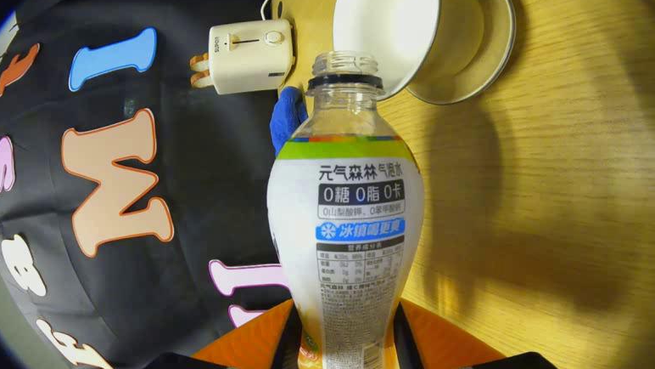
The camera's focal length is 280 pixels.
Report the depth difference of the white toaster seen at (249, 56) with respect to the spot at pixel (316, 356). Use inches. Roughly is fine.
12 in
What's the range from the camera to the blue cloth seen at (286, 119)? Use inches. Roughly is fine.
17 in
Can you tell how far the spot at pixel (450, 140) is from the camera? Use inches. Roughly is fine.
6 in
Estimate the true distance between the blue cloth seen at (286, 119) and the white toaster seen at (249, 56). Use inches. Roughly is fine.
6 in
Tell me how far into the scene the spot at pixel (486, 207) sits, measured from the camera. Use inches. Roughly is fine.
5 in
The spot at pixel (228, 33) is how far from the camera? Use inches. Roughly is fine.
15 in
